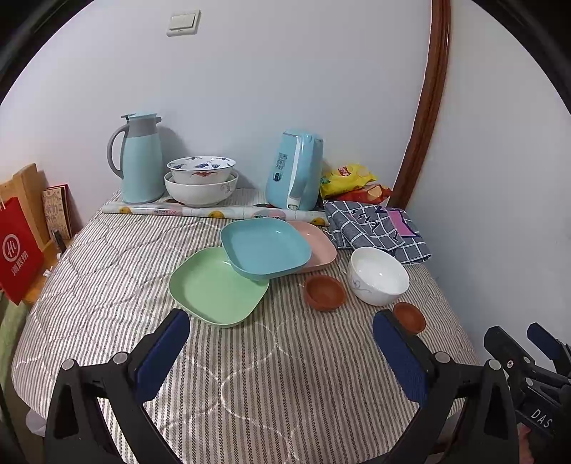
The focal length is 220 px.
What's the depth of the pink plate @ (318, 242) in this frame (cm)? Maybe 47 cm.
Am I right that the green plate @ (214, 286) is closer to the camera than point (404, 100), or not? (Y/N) Y
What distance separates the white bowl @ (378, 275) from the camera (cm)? Around 40 cm.
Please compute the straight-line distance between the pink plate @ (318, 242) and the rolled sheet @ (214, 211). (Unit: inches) Somewhere around 10 in.
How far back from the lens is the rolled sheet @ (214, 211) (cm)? 49 cm or so.
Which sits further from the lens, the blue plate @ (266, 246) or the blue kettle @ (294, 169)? The blue kettle, by depth.
